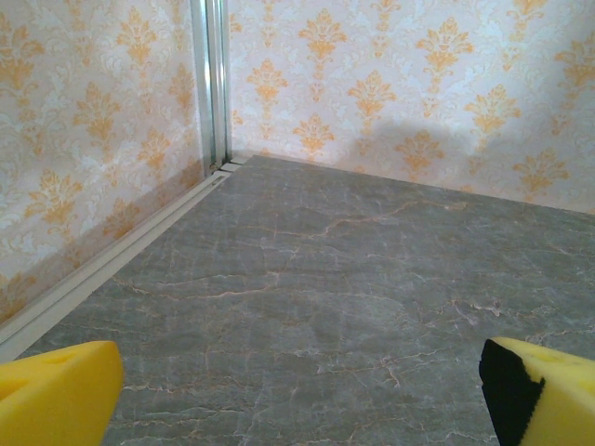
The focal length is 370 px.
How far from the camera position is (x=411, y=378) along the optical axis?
22.6 centimetres

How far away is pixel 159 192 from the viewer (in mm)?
474

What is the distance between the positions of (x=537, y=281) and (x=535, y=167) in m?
0.184

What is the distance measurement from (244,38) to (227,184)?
20.1 centimetres

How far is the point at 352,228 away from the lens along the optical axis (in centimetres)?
37.3

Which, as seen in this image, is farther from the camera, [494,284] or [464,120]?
[464,120]

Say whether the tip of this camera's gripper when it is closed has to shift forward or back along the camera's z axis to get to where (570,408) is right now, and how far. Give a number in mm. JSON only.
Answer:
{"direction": "back", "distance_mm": 30}

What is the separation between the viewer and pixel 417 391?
21.9cm

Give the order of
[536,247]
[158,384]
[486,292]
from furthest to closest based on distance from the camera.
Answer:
1. [536,247]
2. [486,292]
3. [158,384]

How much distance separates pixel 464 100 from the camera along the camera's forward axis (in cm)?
42.6

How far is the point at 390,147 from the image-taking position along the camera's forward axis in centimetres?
48.1

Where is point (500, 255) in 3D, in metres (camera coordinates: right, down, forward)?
(0.196, 0.030, 0.343)

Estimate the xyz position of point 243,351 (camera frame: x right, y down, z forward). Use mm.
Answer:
(-33, 83, 238)

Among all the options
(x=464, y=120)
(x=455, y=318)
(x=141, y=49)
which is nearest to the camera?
(x=455, y=318)

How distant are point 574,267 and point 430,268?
5.38 inches

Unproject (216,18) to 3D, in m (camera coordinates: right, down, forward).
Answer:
(-0.098, -0.261, 0.461)

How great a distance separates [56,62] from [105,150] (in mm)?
93

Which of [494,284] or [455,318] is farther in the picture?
[494,284]

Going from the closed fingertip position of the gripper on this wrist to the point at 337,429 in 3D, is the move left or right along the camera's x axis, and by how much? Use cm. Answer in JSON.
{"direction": "right", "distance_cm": 2.3}

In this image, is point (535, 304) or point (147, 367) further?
point (535, 304)

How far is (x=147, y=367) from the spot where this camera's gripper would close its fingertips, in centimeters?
16.8

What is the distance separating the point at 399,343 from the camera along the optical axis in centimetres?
24.9

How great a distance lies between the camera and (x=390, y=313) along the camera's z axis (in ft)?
0.896

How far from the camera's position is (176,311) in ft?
0.869

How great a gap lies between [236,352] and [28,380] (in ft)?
0.573

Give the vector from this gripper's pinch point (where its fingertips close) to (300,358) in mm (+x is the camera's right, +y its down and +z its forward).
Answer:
(4, 52, 142)

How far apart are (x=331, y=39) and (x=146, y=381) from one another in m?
0.415
